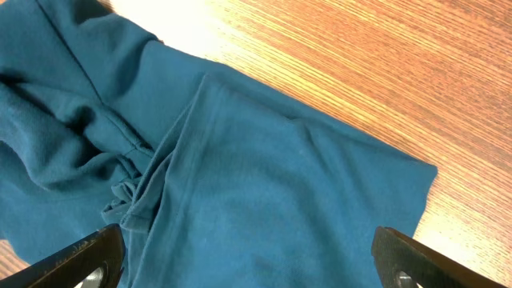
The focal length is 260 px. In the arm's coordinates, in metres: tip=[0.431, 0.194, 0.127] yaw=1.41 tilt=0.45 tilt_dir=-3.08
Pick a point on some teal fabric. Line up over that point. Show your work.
Teal fabric: at (155, 145)
Going straight down, the gripper lands at: (269, 187)
Error right in the image ≈ -0.100 m
Error up in the image ≈ 0.033 m
Image right, in the arm's axes = (cos(yaw), sin(yaw)) = (cos(1.41), sin(1.41)) = (0.160, 0.987)
Image up, in the arm's axes = (-sin(yaw), cos(yaw)) = (-0.987, 0.160)
Move = error right × image right + error up × image up = -0.100 × (0.160, 0.987) + 0.033 × (-0.987, 0.160) = (-0.049, -0.093) m
Target = tip + move = (0.431, 0.194) + (-0.049, -0.093) = (0.382, 0.101) m
Distance to move = √((-0.049)² + (-0.093)²) = 0.105 m
Already lined up (within 0.02 m)? 0.105 ≥ 0.02, so no
